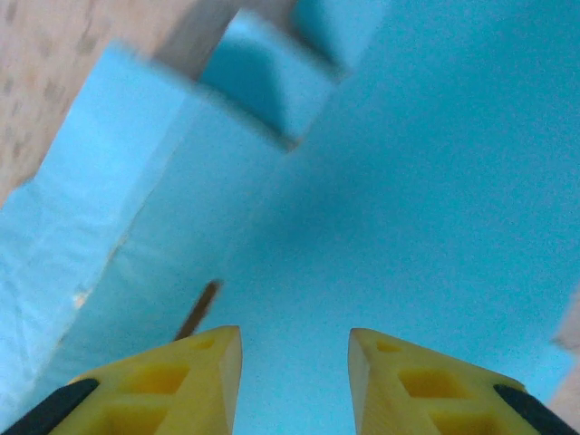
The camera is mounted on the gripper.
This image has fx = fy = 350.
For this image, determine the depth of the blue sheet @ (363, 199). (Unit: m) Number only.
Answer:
0.144
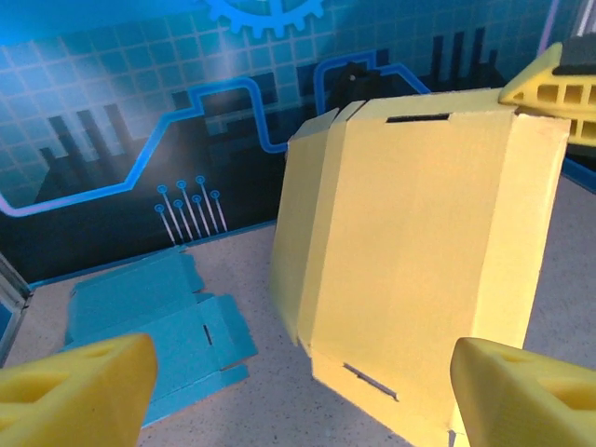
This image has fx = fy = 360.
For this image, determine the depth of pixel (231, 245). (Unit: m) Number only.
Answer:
0.729
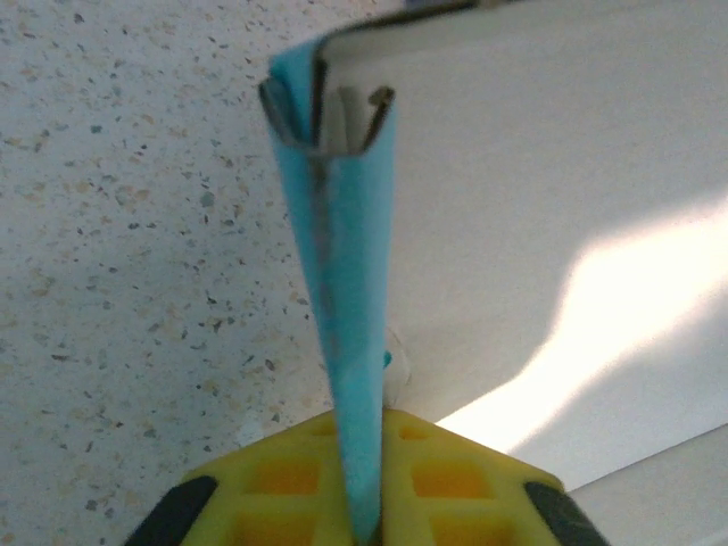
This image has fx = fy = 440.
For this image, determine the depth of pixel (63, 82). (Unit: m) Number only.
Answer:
0.134
